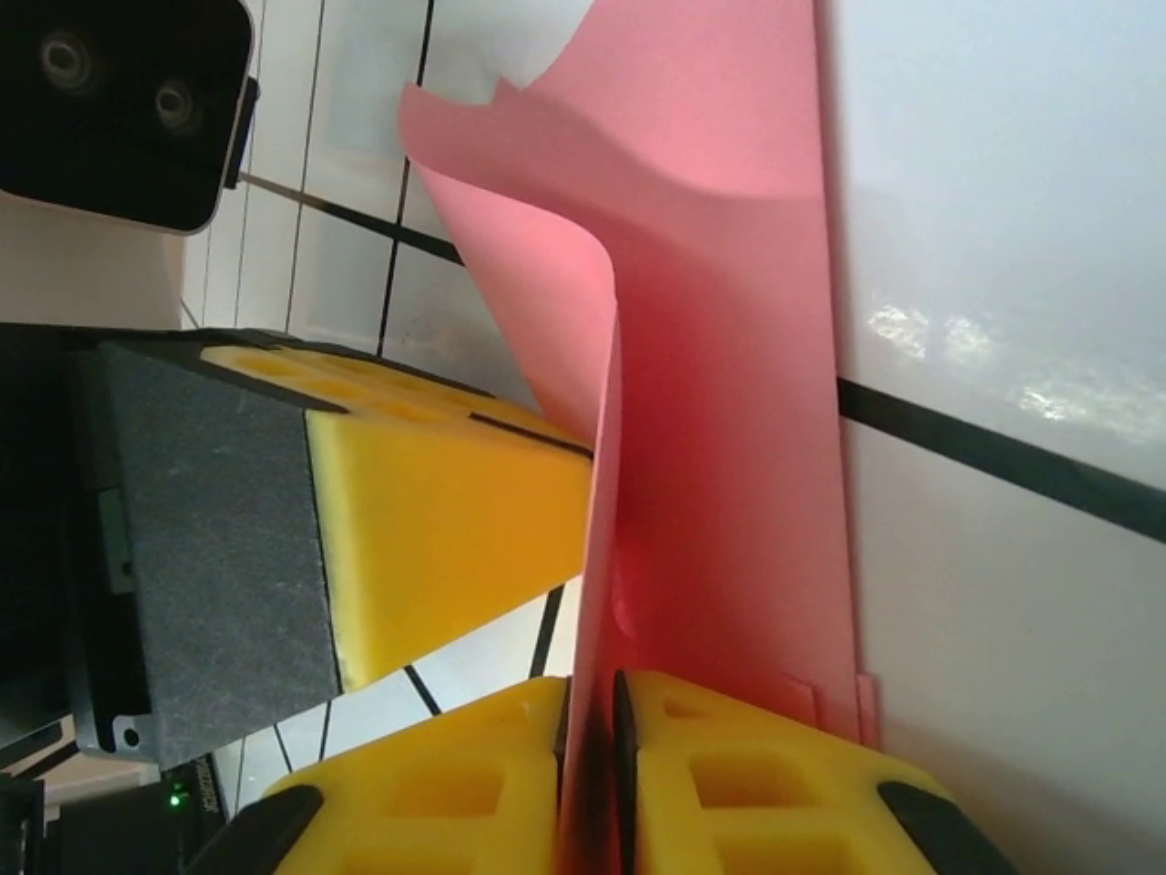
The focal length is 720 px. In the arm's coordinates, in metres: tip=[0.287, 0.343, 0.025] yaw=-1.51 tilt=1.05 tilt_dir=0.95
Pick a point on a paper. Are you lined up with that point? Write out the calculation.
Paper: at (629, 201)
Spot straight below the gripper: (598, 711)
Offset right in the picture ≈ -0.003 m
Offset up in the picture ≈ 0.073 m
Picture right, in the arm's axes = (cos(yaw), sin(yaw)) = (cos(-1.51), sin(-1.51)) = (0.061, -0.998)
Picture up, in the arm's axes = (-sin(yaw), cos(yaw)) = (0.998, 0.061)
Move = offset right × picture right + offset up × picture up = -0.003 × (0.061, -0.998) + 0.073 × (0.998, 0.061) = (0.073, 0.007) m
New position = tip + move = (0.287, 0.343) + (0.073, 0.007) = (0.360, 0.350) m
Length of the move = √(0.073² + 0.007²) = 0.073 m
Lined up (within 0.02 m)? 0.073 ≥ 0.02, so no
